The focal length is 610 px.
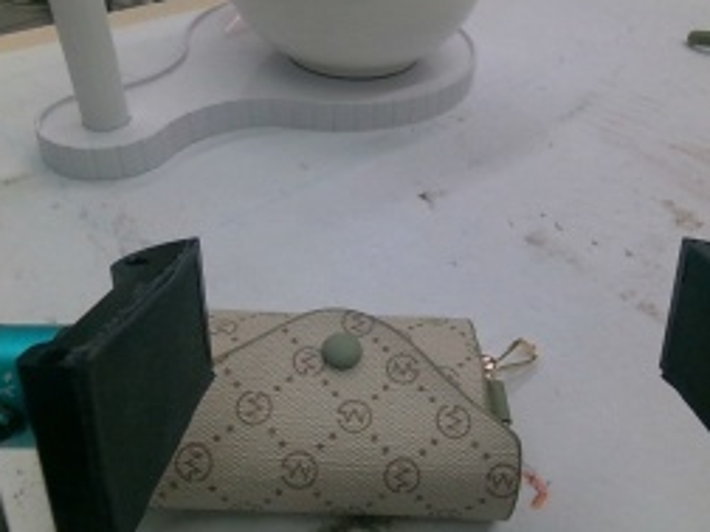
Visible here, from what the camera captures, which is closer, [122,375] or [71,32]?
[122,375]

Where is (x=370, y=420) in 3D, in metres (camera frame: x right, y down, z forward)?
(0.004, 0.038, 0.150)

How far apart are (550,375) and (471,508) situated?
0.217 feet

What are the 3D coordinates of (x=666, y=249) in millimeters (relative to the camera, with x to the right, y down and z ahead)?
(132, -7, 253)

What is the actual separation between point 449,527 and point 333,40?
0.224m

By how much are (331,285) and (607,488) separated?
0.113m

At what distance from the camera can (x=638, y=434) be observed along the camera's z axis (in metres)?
0.184

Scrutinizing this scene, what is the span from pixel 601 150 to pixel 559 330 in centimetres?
13.9

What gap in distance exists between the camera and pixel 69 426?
0.227 feet

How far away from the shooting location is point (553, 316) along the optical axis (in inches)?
8.68

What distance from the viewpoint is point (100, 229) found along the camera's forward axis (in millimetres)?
245

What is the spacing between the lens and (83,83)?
26.4 cm

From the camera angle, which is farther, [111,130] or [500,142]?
[500,142]

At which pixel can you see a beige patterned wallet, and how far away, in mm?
[350,418], 150 mm

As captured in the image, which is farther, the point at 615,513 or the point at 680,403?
the point at 680,403

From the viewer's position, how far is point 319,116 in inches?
12.13

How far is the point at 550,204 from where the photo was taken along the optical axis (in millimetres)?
273

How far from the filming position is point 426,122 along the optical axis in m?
0.323
